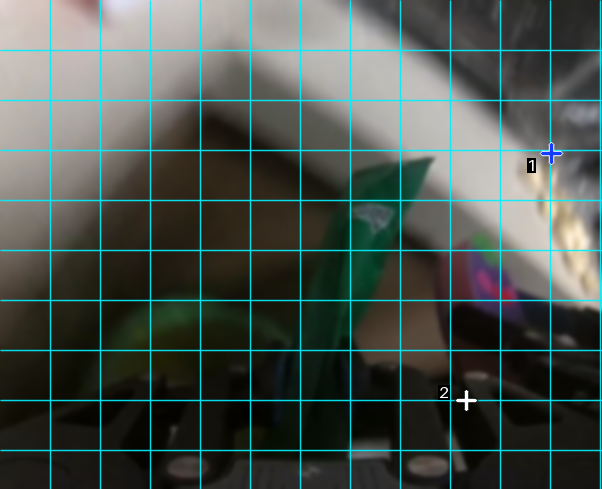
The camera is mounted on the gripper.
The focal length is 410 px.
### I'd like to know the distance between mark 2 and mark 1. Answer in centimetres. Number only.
41.3

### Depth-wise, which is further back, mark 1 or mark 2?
mark 1

